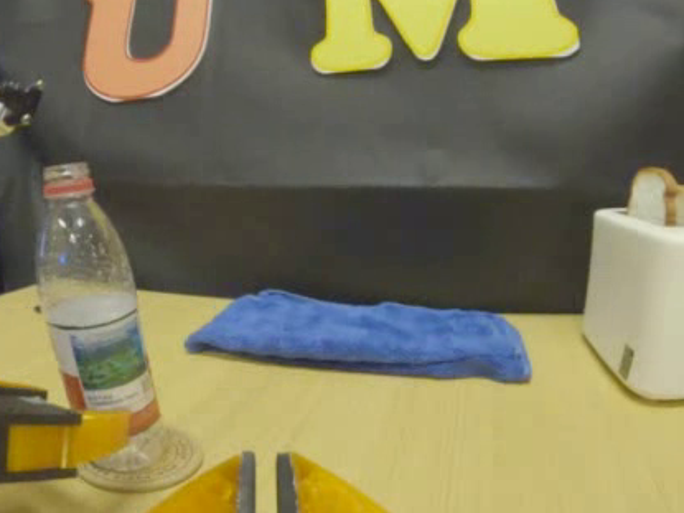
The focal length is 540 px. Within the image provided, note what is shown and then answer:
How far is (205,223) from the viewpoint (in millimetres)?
783

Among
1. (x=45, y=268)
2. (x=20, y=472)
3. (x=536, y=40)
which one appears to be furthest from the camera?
(x=536, y=40)

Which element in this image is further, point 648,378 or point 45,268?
point 648,378

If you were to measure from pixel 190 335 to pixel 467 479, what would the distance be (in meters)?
0.36

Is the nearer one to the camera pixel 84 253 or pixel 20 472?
pixel 20 472

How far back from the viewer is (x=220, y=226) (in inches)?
30.50

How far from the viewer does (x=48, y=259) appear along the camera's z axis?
0.816 feet

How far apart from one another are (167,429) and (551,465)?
11.23 inches

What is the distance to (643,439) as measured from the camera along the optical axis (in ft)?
1.11

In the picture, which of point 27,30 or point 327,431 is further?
point 27,30

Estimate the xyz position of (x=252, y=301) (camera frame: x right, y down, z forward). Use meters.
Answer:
(-0.115, 0.067, 0.674)

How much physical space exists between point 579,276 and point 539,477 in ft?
1.24

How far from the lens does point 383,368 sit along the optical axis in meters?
0.51

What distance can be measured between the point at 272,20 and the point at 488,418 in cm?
66.8

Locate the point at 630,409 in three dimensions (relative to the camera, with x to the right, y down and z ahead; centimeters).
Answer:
(25.2, 15.1, 38.9)

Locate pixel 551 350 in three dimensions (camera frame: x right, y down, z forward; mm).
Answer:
(235, 119, 547)

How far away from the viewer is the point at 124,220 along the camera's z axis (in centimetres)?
83.6

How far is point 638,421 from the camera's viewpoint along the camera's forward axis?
1.205 ft

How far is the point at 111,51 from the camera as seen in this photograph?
2.694 feet

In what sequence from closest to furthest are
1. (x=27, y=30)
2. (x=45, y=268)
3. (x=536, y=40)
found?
(x=45, y=268), (x=536, y=40), (x=27, y=30)

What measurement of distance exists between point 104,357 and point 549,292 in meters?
0.55

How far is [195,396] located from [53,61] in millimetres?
836

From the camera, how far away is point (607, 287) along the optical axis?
50.2 cm
